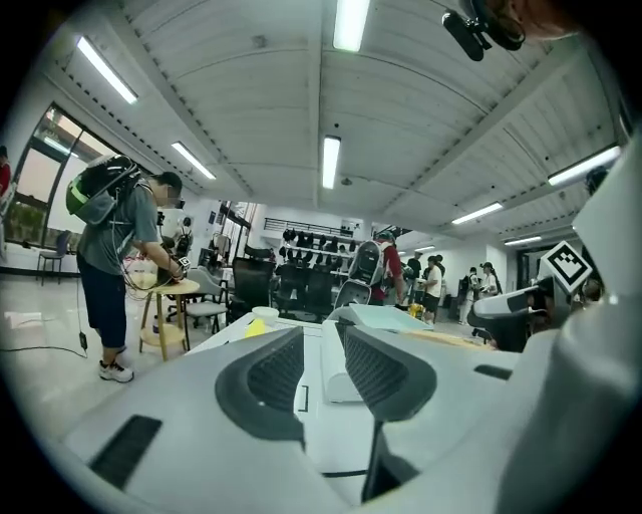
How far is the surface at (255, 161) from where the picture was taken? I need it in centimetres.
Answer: 249.1 cm
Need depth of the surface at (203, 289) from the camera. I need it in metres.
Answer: 1.396 m
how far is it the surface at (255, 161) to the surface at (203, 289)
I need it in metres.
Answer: 2.445 m
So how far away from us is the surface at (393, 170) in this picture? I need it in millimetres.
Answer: 2270 mm
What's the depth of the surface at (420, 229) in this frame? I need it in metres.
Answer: 3.964 m
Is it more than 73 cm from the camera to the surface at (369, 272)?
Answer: yes
